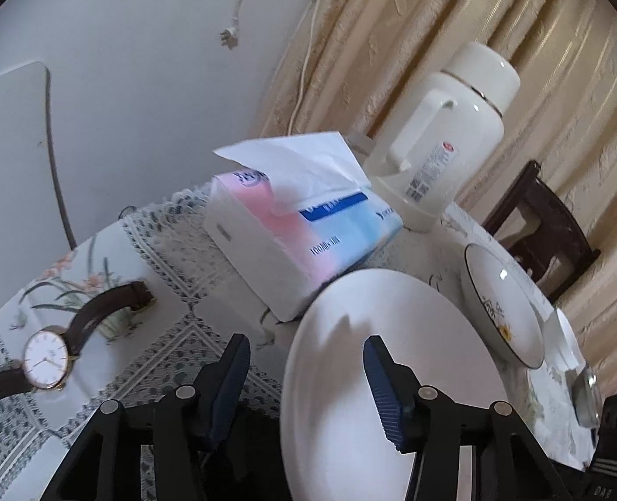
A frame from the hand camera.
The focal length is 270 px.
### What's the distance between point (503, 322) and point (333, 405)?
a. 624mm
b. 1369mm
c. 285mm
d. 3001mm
c. 285mm

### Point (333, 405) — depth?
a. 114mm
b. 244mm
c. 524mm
a. 114mm

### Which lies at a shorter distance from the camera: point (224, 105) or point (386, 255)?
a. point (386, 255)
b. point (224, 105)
a. point (386, 255)

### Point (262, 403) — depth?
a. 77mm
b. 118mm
b. 118mm

